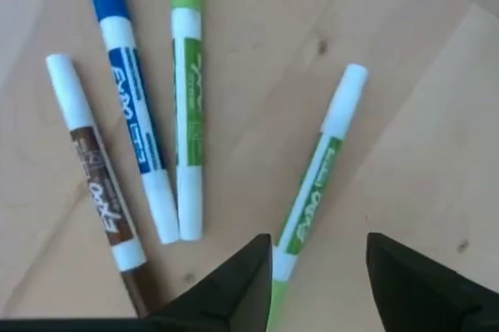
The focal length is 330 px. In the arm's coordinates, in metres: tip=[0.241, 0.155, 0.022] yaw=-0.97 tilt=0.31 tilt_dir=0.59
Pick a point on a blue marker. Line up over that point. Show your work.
Blue marker: at (112, 15)
Spot straight below the gripper: (311, 234)
Error right in the image ≈ -0.072 m
Error up in the image ≈ 0.081 m
Image right, in the arm's axes = (cos(yaw), sin(yaw)) = (cos(-0.97), sin(-0.97)) = (0.565, -0.825)
Image up, in the arm's axes = (-sin(yaw), cos(yaw)) = (0.825, 0.565)
Move = error right · image right + error up · image up = -0.072 · (0.565, -0.825) + 0.081 · (0.825, 0.565) = (0.026, 0.105) m
New position = tip + move = (0.241, 0.155) + (0.026, 0.105) = (0.267, 0.260) m
Length of the move = √(0.026² + 0.105²) = 0.108 m
Lined up already (within 0.02 m)? 0.108 ≥ 0.02, so no
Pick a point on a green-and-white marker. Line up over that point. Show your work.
Green-and-white marker: at (190, 144)
Spot straight below the gripper: (311, 234)
Error right in the image ≈ -0.045 m
Error up in the image ≈ 0.035 m
Image right, in the arm's axes = (cos(yaw), sin(yaw)) = (cos(-0.97), sin(-0.97)) = (0.565, -0.825)
Image up, in the arm's axes = (-sin(yaw), cos(yaw)) = (0.825, 0.565)
Move = error right · image right + error up · image up = -0.045 · (0.565, -0.825) + 0.035 · (0.825, 0.565) = (0.003, 0.057) m
New position = tip + move = (0.241, 0.155) + (0.003, 0.057) = (0.244, 0.212) m
Length of the move = √(0.003² + 0.057²) = 0.057 m
Lined up already (within 0.02 m)? 0.057 ≥ 0.02, so no
